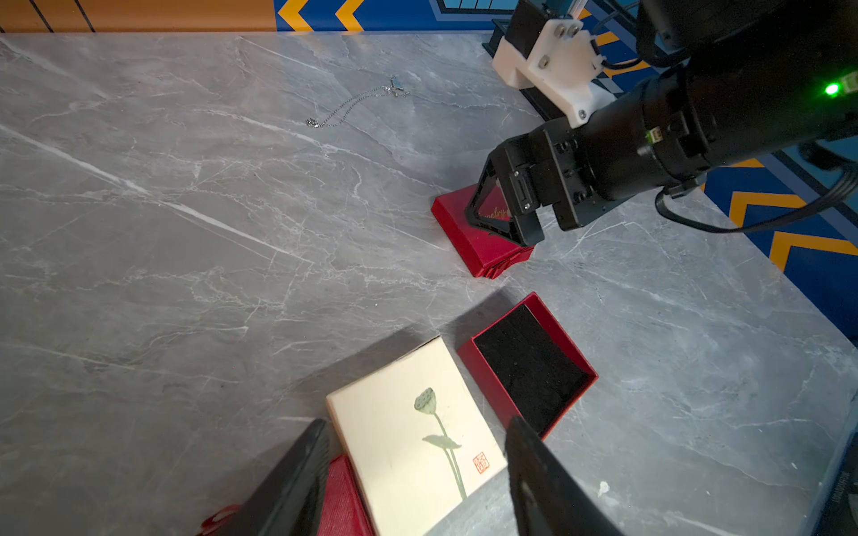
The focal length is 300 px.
<question>From the jaws, how far left or right is the cream booklet in cm? Positive means right.</question>
<answer>0.1</answer>
<question>How distant is the small red box at (472, 356) from the gripper fingertips in cm?</question>
<answer>15.6</answer>
<question>Along the tool's pointing axis, how far past the tip is the cream booklet in cm?</question>
<answer>5.5</answer>
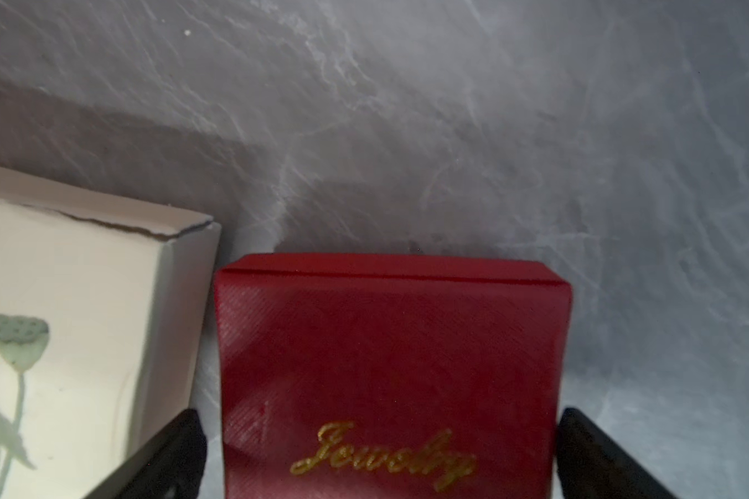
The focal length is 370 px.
<question>From the jaws, how far left or right is the cream box at (34, 288) in cm? Count right as positive.</question>
<answer>-8.5</answer>
<question>How distant is the red jewelry box at (392, 359) from the gripper fingertips in cm?</question>
<answer>2.1</answer>
<question>Along the tool's pointing axis, how far past the tip is the cream box at (34, 288) in cm?</question>
<answer>1.0</answer>
